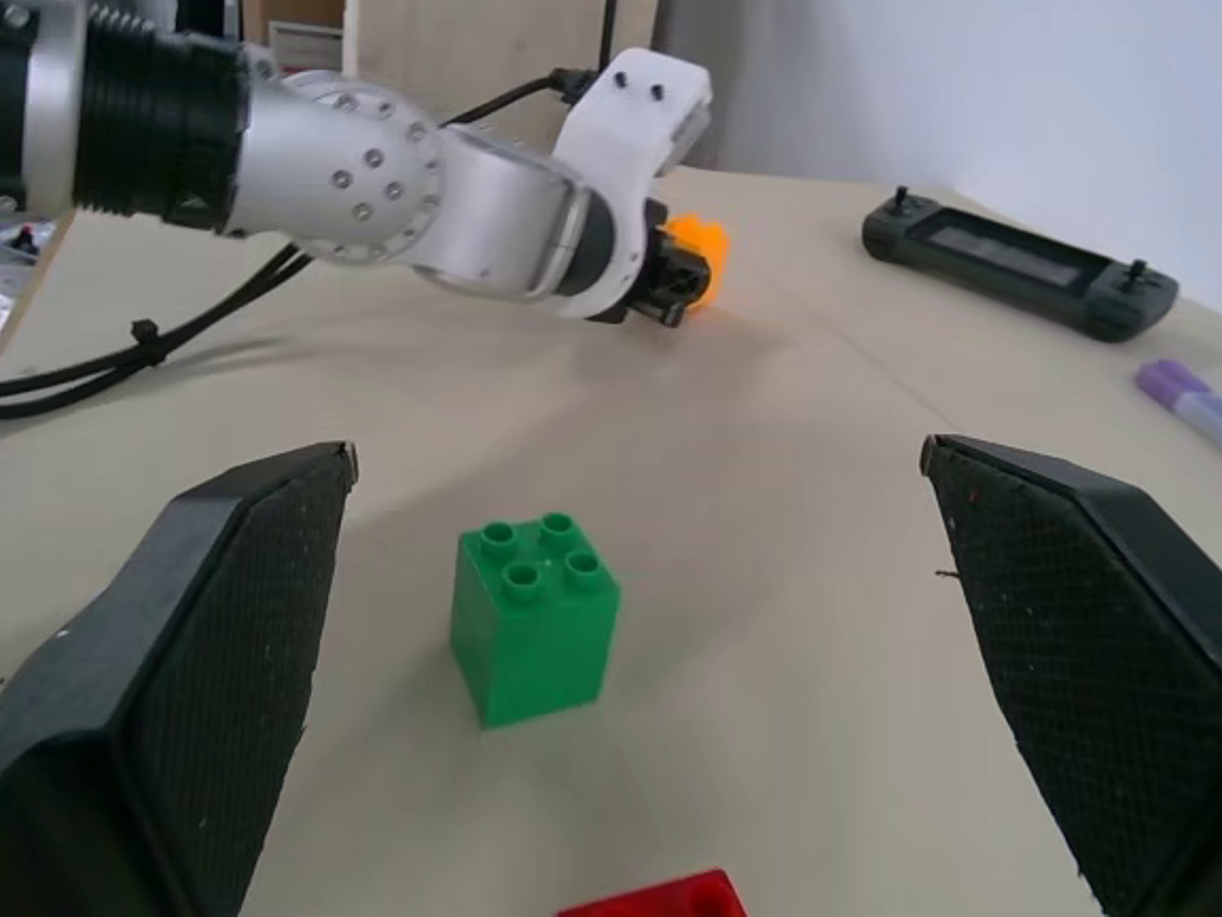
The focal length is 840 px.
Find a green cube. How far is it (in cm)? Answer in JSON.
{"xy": [538, 598], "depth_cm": 20.0}
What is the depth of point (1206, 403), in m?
0.450
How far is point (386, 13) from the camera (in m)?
1.066
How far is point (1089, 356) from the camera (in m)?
0.525
